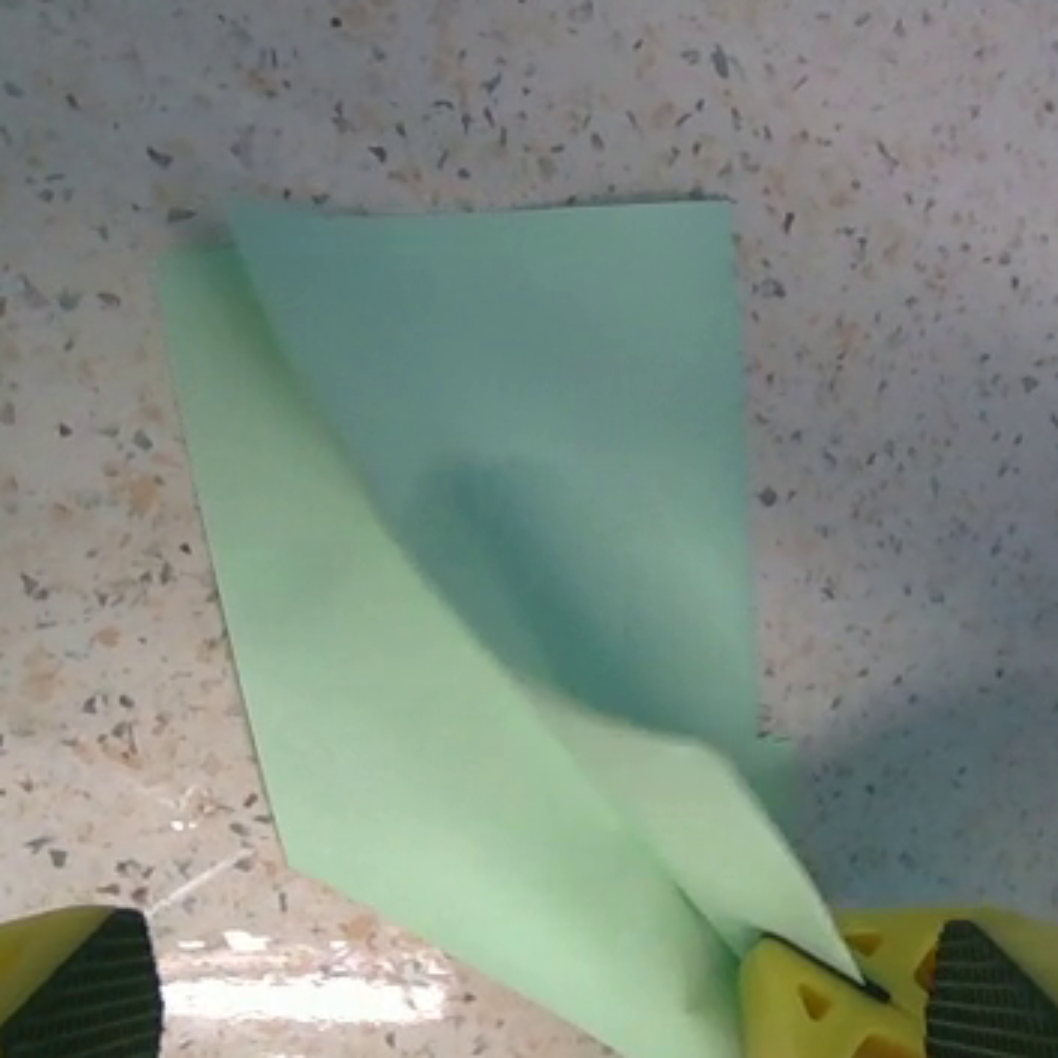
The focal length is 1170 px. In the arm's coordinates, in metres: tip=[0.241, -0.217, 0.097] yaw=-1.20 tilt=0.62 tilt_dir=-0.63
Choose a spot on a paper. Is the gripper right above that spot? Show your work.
Paper: at (463, 774)
Going straight down, the gripper lands at: (232, 699)
Gap right in the image ≈ 0.036 m
Gap up in the image ≈ -0.017 m
Image right, in the arm's axes = (cos(yaw), sin(yaw)) = (cos(-1.20), sin(-1.20)) = (0.362, -0.932)
Image up, in the arm's axes = (-sin(yaw), cos(yaw)) = (0.932, 0.362)
Move = gap right · image right + gap up · image up = 0.036 · (0.362, -0.932) + (-0.017) · (0.932, 0.362) = (-0.003, -0.040) m
Goal = tip + move = (0.241, -0.217) + (-0.003, -0.040) = (0.238, -0.257) m
Length of the move = √((-0.003)² + (-0.040)²) = 0.040 m
Lined up (within 0.02 m)? 0.040 ≥ 0.02, so no
